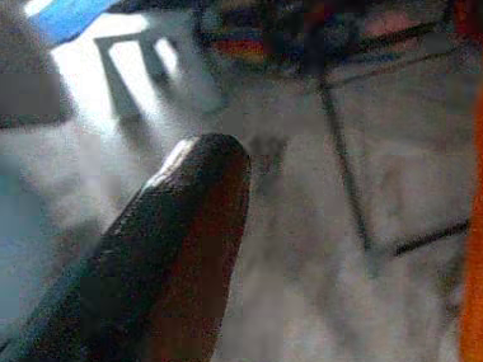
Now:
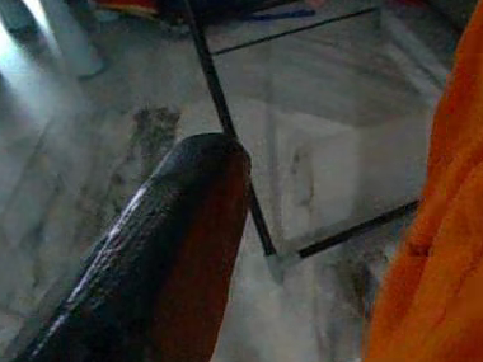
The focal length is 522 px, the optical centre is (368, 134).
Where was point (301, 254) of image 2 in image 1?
[394, 254]
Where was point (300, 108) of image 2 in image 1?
[390, 135]
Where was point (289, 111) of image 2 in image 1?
[380, 137]
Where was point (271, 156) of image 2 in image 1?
[365, 174]
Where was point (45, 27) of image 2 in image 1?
[177, 74]
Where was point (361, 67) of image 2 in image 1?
[443, 100]
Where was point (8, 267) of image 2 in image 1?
hidden
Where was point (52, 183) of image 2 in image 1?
hidden
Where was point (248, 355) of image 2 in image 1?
[348, 337]
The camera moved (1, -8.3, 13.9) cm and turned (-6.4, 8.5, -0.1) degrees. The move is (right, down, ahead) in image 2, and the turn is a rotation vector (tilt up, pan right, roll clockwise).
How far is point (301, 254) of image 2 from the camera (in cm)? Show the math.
In image 1: (394, 254)
Lens distortion: small
Without the rotation = (394, 254) rotated by (6.4, -8.5, 0.1) degrees = (316, 194)
Shift in y = 194 - 254 = -60 px
Pixels from centre = 194 - 134 = 60 px
Depth = (focal length · move down - pixels from centre · move ahead) / shift = (522 · (-8.3) - 60 · 13.9) / (-60) = (-4332.6 - 834) / (-60) = -5166.6 / (-60) = 86.1 cm
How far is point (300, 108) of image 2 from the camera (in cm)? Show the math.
In image 1: (390, 135)
Lens distortion: small
Without the rotation = (390, 135) rotated by (6.4, -8.5, 0.1) degrees = (312, 76)
Shift in y = 76 - 108 = -32 px
Pixels from centre = 76 - 134 = -58 px
Depth = (focal length · move down - pixels from centre · move ahead) / shift = (522 · (-8.3) - (-58) · 13.9) / (-32) = (-4332.6 - (-806.2)) / (-32) = -3526.4 / (-32) = 110.2 cm
